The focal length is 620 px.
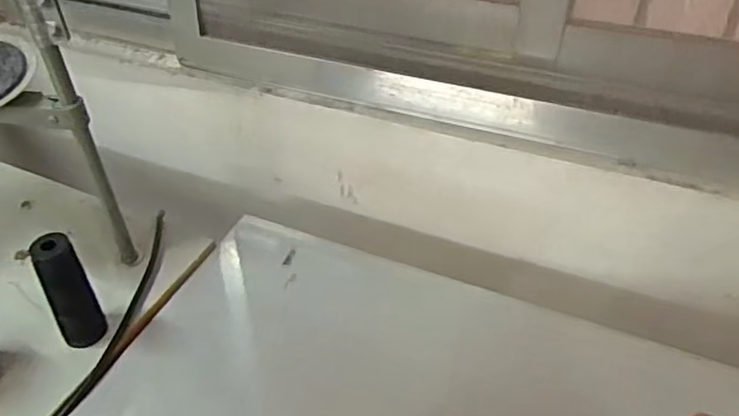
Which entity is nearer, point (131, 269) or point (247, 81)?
point (131, 269)

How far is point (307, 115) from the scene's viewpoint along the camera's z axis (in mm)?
753

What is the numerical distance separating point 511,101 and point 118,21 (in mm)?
614

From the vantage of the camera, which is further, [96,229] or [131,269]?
[96,229]

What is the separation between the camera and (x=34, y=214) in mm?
771

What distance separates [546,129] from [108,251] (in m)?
0.571

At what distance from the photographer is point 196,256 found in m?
0.689

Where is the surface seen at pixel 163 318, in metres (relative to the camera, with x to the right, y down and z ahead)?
(-0.213, 0.112, 0.644)

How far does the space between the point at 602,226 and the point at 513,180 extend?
10.8cm

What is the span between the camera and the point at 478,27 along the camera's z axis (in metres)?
0.703

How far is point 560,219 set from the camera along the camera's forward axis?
2.369ft

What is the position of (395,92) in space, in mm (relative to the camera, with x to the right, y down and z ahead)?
(30, -136, 717)

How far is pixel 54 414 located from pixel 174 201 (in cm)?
33.6

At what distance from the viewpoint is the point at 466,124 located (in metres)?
0.694

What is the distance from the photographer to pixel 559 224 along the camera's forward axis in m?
0.726

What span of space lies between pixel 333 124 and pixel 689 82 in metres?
0.376

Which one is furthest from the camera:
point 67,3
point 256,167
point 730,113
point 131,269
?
point 67,3

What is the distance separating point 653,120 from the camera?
2.074 ft

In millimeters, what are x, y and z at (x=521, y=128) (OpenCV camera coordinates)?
(162, -87, 673)

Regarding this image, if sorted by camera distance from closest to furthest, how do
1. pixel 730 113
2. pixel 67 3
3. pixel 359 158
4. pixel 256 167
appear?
pixel 730 113, pixel 359 158, pixel 256 167, pixel 67 3

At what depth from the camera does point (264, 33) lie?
768 millimetres

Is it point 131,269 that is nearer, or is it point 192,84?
point 131,269

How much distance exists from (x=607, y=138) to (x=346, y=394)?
1.223ft
